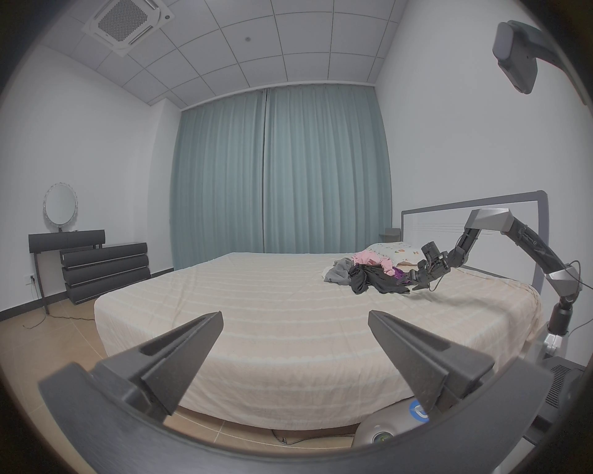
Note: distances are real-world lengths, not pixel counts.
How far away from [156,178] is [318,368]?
2929 mm

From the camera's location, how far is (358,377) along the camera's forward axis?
0.885 feet

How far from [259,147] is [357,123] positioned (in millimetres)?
1408

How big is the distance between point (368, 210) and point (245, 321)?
193.8 centimetres

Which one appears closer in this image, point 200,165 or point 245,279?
point 245,279

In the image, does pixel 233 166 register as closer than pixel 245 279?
No

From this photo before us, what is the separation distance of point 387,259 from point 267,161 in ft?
6.057

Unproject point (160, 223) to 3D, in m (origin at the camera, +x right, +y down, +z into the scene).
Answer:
(-2.092, -0.203, 2.006)

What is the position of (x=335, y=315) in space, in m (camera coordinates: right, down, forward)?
(0.130, 0.260, 0.486)

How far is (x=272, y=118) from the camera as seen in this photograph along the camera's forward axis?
1.951 m

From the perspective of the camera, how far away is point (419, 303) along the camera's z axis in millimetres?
480

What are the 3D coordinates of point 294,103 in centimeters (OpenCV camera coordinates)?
(-2.7, -192.8, 191.1)

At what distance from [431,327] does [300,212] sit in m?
1.794

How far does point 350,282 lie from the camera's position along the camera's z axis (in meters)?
0.745

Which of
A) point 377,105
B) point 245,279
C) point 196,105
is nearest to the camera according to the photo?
point 245,279

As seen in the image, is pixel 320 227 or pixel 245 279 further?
pixel 320 227

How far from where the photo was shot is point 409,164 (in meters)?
1.395

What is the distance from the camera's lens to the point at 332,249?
6.571 ft

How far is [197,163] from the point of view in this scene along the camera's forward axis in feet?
6.885

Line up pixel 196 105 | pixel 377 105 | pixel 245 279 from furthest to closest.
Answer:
pixel 196 105 > pixel 377 105 > pixel 245 279

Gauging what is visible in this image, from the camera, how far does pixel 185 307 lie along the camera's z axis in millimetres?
496

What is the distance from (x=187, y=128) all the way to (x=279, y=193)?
2.098 metres

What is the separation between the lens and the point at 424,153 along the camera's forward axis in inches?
43.79
